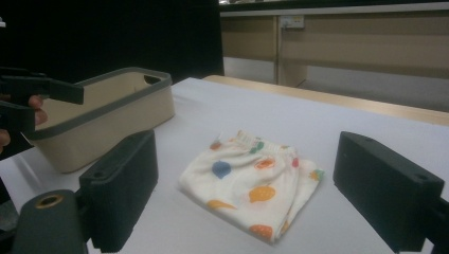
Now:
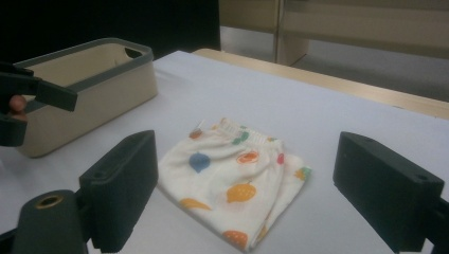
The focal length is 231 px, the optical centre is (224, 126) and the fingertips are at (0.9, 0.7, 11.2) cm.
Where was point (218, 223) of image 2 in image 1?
[244, 220]
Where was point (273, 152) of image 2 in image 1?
[288, 158]
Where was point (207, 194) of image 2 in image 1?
[230, 196]
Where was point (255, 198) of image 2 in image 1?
[275, 197]
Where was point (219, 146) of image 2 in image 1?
[238, 155]
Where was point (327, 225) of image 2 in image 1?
[343, 218]
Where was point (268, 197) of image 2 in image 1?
[287, 196]
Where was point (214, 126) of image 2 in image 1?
[231, 139]
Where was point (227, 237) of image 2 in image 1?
[253, 231]
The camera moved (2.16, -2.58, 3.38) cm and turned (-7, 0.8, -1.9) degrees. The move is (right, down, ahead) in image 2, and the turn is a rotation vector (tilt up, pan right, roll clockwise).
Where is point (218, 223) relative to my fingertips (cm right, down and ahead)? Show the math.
Same point in image 1: (244, 220)
Lens distortion: small
Without the rotation = (244, 220) rotated by (7, -0.8, 1.9) degrees = (237, 189)
Parallax in y = 189 - 223 = -34 px
Pixels from centre = 189 - 126 = 63 px
Depth = (focal length * move down - pixels from centre * move ahead) / parallax = (231 * (-2.58) - 63 * 3.38) / (-34) = (-595.98 - 212.94) / (-34) = -808.92 / (-34) = 23.8 cm
Right of the camera = (x - centre x) * depth / focal length = (218 - 224) * 23.8 / 231 = -0.6 cm
Down from the camera = (y - centre y) * depth / focal length = (223 - 126) * 23.8 / 231 = 10.0 cm
Offset = (right, down, depth) - fingertips = (-0.6, 10.0, 23.8) - (0.9, 0.7, 11.2) = (-1.5, 9.3, 12.6) cm
If I closed now, would that point be between the fingertips? no
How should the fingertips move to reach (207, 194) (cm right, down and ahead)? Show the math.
Same point in image 1: (230, 196)
Lens distortion: small
Without the rotation = (230, 196) rotated by (7, -0.8, 1.9) degrees = (225, 166)
Parallax in y = 166 - 194 = -28 px
Pixels from centre = 166 - 126 = 40 px
Depth = (focal length * move down - pixels from centre * move ahead) / parallax = (231 * (-2.58) - 40 * 3.38) / (-28) = (-595.98 - 135.2) / (-28) = -731.18 / (-28) = 26.1 cm
Right of the camera = (x - centre x) * depth / focal length = (207 - 224) * 26.1 / 231 = -1.9 cm
Down from the camera = (y - centre y) * depth / focal length = (194 - 126) * 26.1 / 231 = 7.7 cm
Offset = (right, down, depth) - fingertips = (-1.9, 7.7, 26.1) - (0.9, 0.7, 11.2) = (-2.8, 7.0, 14.9) cm
If I closed now, would that point be between the fingertips? no
